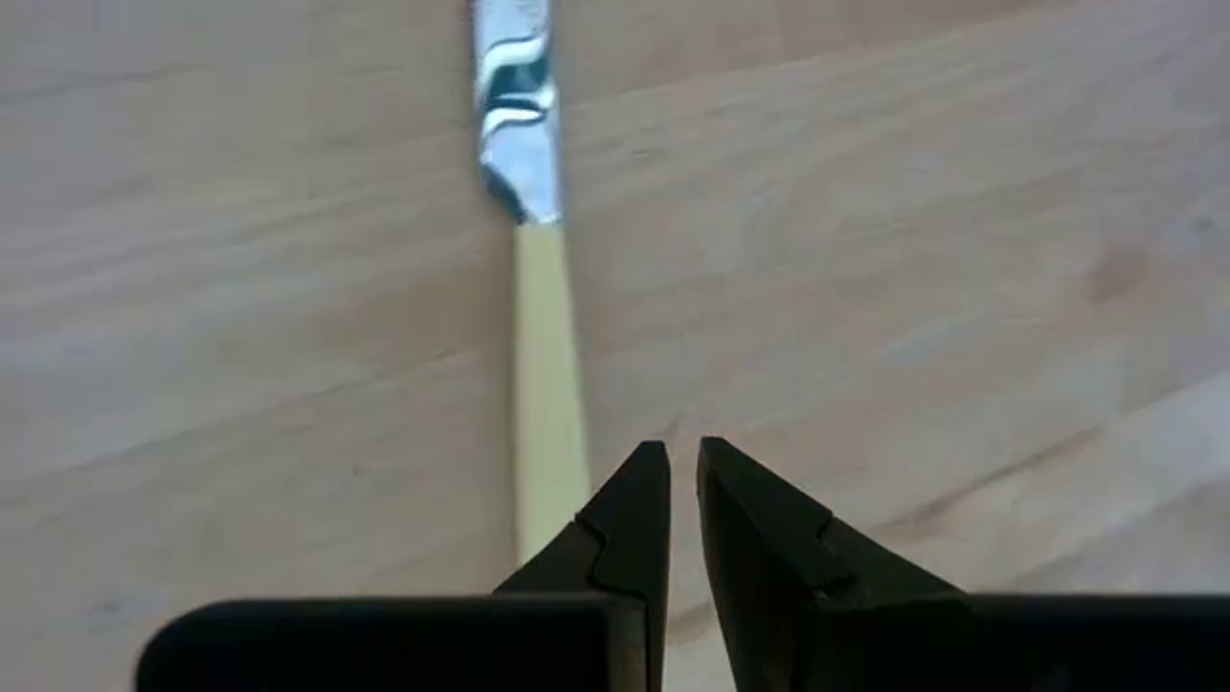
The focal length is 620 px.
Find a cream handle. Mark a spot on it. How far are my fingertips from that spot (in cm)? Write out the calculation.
Where the fingertips would meet: pixel (677, 461), depth ~ 11.0 cm
Cream handle: pixel (548, 412), depth ~ 14.6 cm
Forward = object depth - fingertip depth = 14.6 - 11.0 = 3.6 cm
Right of the fingertips ~ -2.7 cm
Down from the fingertips ~ -0.5 cm
Distance = sqrt(forward**2 + right**2 + down**2) = sqrt(3.6**2 + (-2.7)**2 + (-0.5)**2) = 4.5 cm
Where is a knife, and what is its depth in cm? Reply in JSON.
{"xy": [514, 79], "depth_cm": 12.8}
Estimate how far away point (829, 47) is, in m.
0.157
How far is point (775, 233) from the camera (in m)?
0.164
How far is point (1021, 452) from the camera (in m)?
0.217
